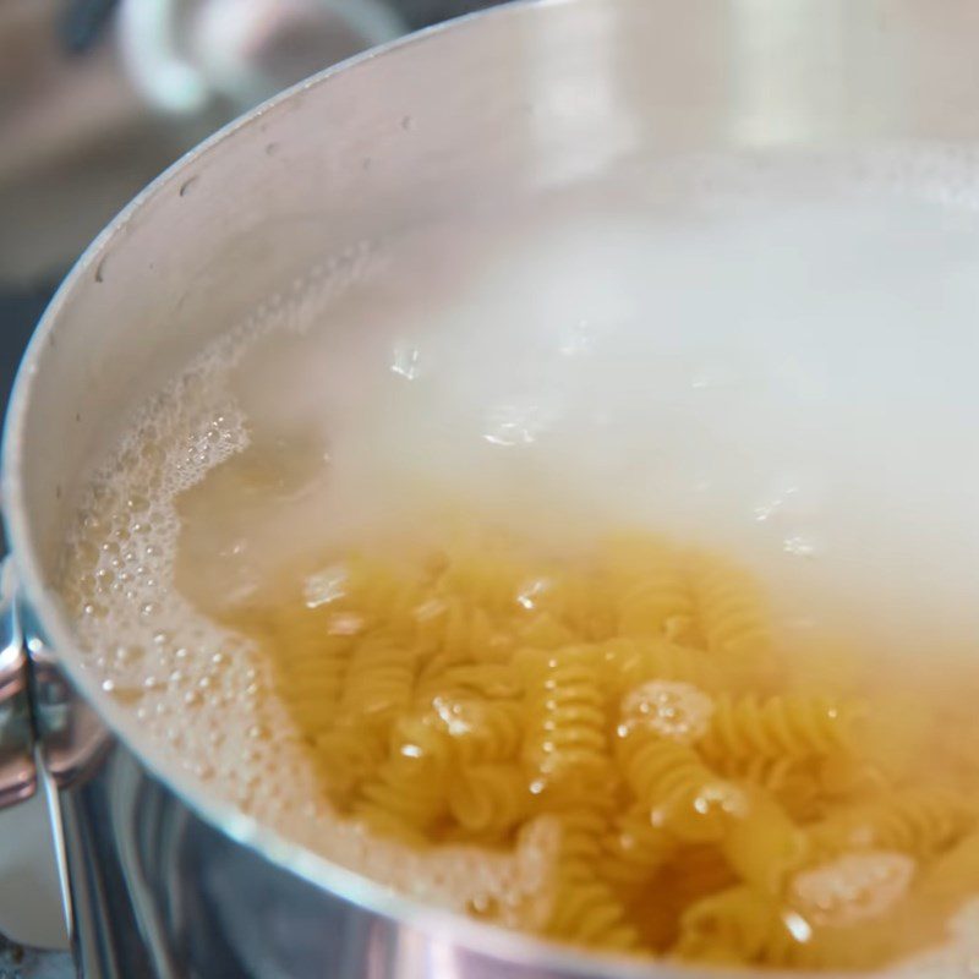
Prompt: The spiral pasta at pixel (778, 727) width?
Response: The spiral pasta at pixel (778, 727): about 0.014 metres.

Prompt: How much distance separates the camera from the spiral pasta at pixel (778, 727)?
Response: Estimated at 0.525 metres.

